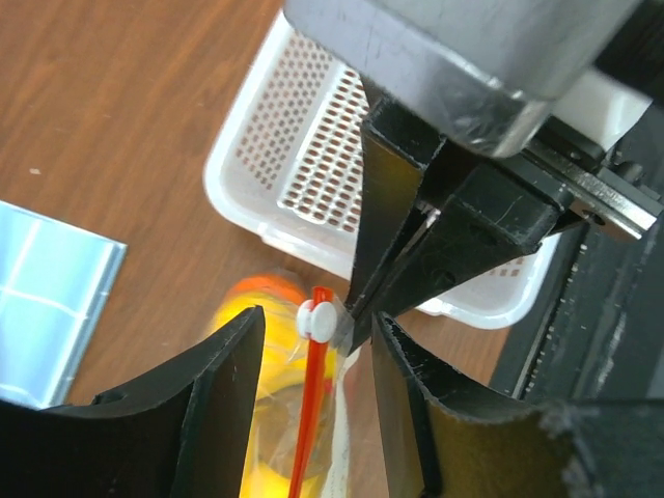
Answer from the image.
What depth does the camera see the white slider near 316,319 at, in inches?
6.0 inches.
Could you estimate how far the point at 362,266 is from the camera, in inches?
6.0 inches.
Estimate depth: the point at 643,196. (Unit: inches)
3.7 inches.
